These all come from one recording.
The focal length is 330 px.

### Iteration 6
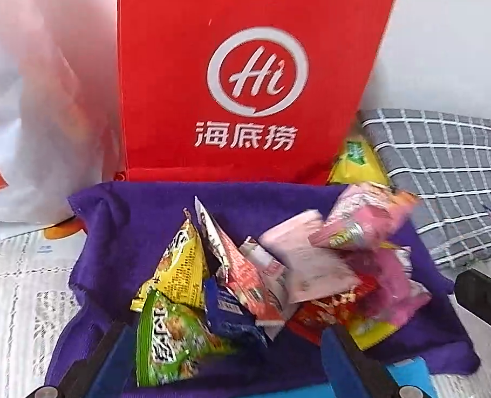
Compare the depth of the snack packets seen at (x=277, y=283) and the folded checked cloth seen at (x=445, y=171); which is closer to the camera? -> snack packets
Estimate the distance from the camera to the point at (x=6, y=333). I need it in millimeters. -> 206
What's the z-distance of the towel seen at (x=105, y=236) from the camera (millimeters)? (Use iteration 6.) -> 267
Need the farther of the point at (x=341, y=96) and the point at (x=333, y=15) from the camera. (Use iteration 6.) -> point at (x=341, y=96)

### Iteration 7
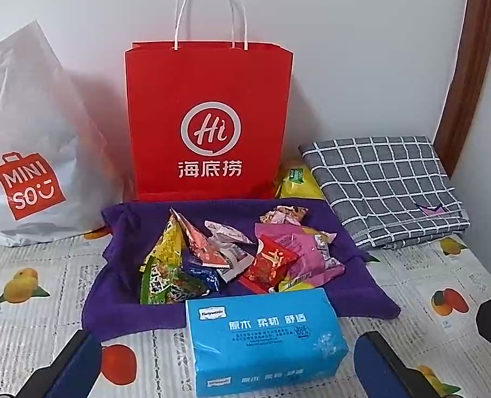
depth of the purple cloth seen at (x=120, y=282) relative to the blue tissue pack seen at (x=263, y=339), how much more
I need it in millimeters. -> 76
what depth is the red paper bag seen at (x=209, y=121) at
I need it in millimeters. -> 453
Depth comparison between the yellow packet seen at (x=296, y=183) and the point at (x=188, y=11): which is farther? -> yellow packet seen at (x=296, y=183)
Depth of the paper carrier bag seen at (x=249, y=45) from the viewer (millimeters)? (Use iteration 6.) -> 244
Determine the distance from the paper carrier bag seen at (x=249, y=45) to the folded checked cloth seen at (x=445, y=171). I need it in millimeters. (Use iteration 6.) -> 350
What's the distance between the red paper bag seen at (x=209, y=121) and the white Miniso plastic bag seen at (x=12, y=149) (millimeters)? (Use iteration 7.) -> 270
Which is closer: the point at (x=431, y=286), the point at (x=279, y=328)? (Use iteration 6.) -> point at (x=279, y=328)
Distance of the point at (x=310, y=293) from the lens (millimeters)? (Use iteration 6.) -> 257
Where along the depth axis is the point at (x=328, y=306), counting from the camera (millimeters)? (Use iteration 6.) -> 254
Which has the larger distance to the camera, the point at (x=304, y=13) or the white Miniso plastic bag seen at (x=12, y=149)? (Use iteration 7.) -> point at (x=304, y=13)
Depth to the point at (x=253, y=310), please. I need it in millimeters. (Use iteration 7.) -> 318
